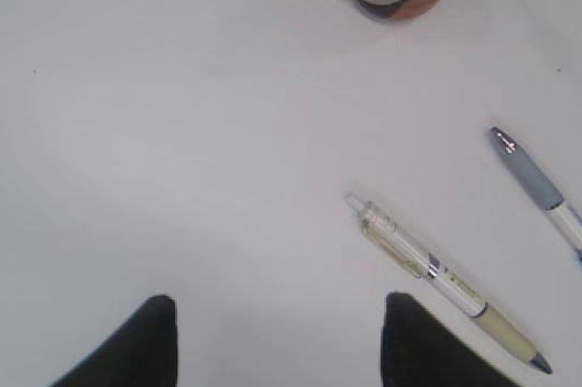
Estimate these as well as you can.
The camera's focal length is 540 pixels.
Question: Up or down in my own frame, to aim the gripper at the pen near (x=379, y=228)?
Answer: Shift down.

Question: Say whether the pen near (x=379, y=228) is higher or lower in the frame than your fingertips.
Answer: The pen near (x=379, y=228) is higher in the frame.

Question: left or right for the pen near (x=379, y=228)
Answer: Confirmed: right.

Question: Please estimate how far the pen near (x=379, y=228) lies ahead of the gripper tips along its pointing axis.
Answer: 158 mm from the fingertips.

